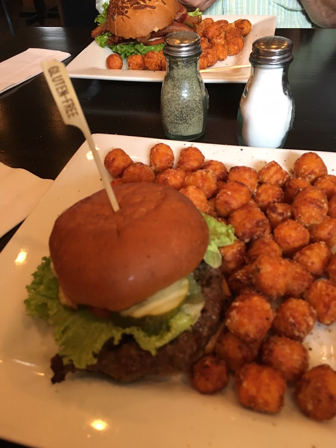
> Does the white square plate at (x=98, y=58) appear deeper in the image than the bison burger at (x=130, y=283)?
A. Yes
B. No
A.
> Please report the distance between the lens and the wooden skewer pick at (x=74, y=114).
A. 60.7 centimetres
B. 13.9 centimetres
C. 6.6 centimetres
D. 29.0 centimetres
D.
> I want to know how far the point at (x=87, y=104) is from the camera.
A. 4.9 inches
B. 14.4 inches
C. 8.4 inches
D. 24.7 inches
D.
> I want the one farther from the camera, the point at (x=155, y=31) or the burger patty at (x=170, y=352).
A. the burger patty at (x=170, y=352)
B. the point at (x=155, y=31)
B.
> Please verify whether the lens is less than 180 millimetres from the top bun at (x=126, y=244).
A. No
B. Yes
A.
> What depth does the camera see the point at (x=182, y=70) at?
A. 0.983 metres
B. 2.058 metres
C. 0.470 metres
C.
